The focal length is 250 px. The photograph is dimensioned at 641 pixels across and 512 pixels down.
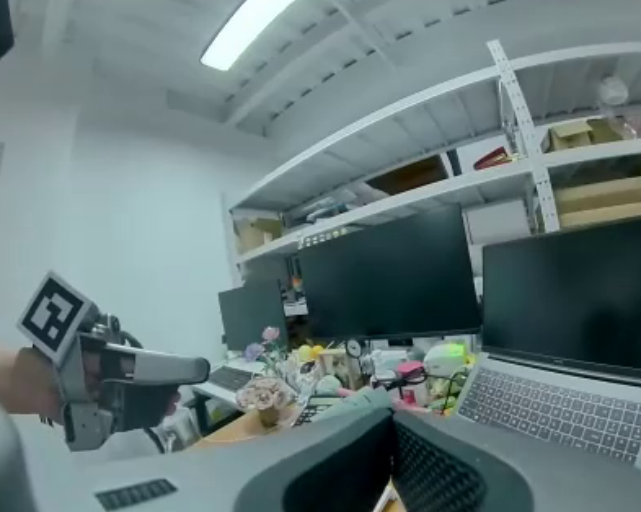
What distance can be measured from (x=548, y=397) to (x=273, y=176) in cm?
162.9

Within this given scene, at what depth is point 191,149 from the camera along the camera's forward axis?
1892 millimetres

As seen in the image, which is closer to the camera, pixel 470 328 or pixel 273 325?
pixel 470 328

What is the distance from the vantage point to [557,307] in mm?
276

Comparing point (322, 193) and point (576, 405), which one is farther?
point (322, 193)

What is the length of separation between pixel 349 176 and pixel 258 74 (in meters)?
1.157

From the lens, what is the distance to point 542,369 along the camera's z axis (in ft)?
0.906

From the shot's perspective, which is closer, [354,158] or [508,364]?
[508,364]

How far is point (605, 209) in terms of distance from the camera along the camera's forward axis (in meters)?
0.476

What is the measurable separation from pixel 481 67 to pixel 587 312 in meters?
1.892

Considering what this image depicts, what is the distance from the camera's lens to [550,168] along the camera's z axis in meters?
0.605

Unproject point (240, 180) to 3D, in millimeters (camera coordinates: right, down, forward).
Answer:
(-698, -649, 2161)

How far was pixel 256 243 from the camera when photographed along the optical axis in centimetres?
184.0

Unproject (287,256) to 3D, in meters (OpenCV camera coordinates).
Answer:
(-0.294, 0.006, 2.283)

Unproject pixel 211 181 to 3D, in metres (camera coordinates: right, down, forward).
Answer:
(-0.877, -0.587, 1.971)

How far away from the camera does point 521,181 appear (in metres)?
0.784

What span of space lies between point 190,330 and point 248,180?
1.311 meters

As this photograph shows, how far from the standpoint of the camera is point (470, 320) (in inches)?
21.29

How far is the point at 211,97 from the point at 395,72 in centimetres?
155.3

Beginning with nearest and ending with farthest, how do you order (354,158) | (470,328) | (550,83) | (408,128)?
(470,328) < (550,83) < (408,128) < (354,158)

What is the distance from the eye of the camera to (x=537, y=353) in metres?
0.295

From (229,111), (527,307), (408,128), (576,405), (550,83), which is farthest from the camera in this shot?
(229,111)

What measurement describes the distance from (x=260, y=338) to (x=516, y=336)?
1.171m
